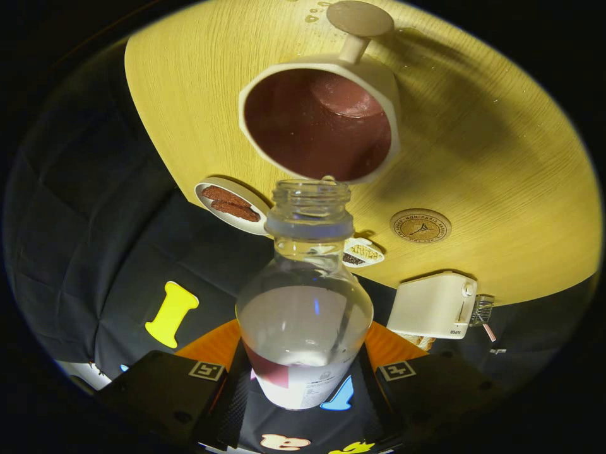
**Question:** Camera distance of the cream cup at [320, 120]?
**Answer:** around 5.9 inches

**Question:** Camera distance of point [149, 332]?
**Answer:** around 21.5 inches

**Question:** Camera distance of the small oval dish at [230, 205]?
**Answer:** around 16.7 inches

**Question:** Camera distance of the little divided snack dish at [363, 253]?
**Answer:** around 15.5 inches

**Question:** Camera distance of the cream box-shaped appliance at [432, 306]?
**Answer:** around 12.6 inches

**Question:** Camera distance of point [334, 173]?
**Answer:** around 5.5 inches

**Question:** Which of these is closer to the viewer: point [163, 255] or the round wooden coaster at [420, 226]?
**Answer:** the round wooden coaster at [420, 226]

**Question:** the camera and point [279, 174] more than 4.7 inches apart? True or false?
**Answer:** true

